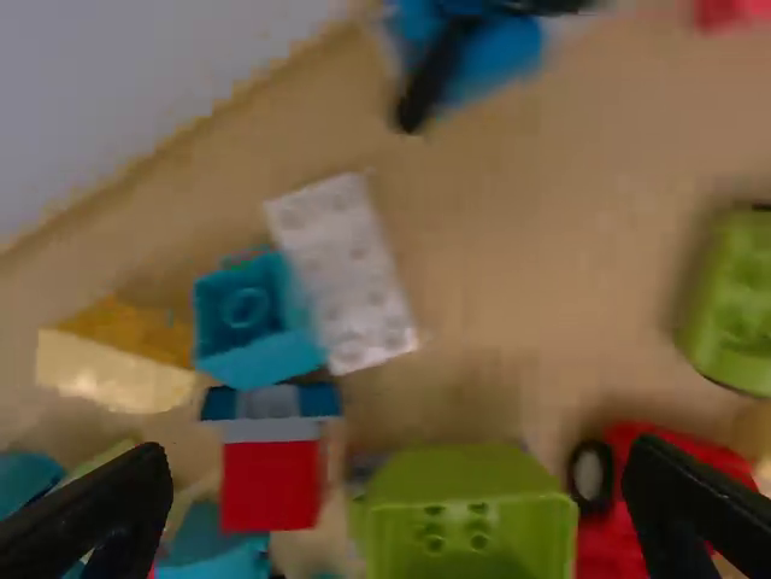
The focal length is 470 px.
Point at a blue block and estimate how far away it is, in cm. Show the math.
Pixel: (255, 337)
Edge pixels: (229, 270), (269, 383)
Size in pixels = √((269 - 229)² + (383 - 270)²) = 120 px
Physical size ≈ 3.9 cm
Distance = focal length × physical size / size in pixels = 470 × 3.9 / 120 = 15.3 cm
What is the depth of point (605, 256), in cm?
16.8
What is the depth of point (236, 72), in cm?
15.4
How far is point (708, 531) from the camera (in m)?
0.071
